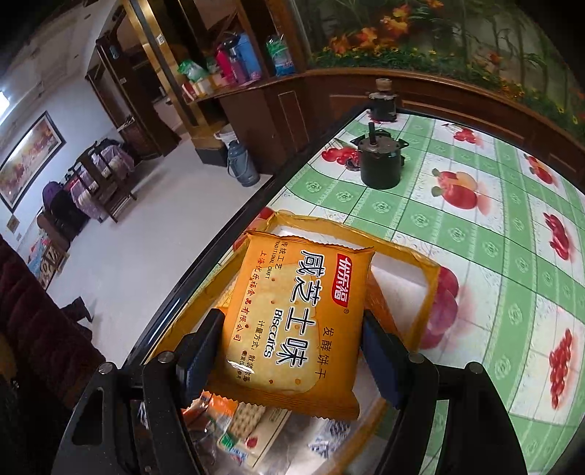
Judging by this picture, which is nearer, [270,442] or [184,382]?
[184,382]

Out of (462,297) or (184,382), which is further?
(462,297)

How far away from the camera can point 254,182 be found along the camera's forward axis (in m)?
1.648

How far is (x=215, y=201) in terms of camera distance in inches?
67.24

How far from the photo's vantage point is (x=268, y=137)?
1.343 m

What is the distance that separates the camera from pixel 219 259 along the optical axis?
25.6cm

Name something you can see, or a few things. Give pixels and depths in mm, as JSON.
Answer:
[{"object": "brown wooden cabinet", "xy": [285, 109], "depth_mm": 1156}]

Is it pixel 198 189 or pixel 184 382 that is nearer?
pixel 184 382

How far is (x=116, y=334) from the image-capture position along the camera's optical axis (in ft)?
4.013

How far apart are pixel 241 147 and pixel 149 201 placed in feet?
4.696

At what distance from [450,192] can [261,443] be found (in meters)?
0.344

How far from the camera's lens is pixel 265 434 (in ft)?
0.389

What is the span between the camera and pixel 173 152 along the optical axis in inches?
114.70

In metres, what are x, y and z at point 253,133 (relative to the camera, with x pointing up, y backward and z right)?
(0.811, -1.380, -0.241)

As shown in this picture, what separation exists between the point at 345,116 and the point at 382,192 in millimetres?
260

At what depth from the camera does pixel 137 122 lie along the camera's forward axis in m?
2.426

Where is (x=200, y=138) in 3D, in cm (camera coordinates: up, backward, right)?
(110.0, -186.3, -85.5)

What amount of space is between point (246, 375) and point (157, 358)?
1.56 inches
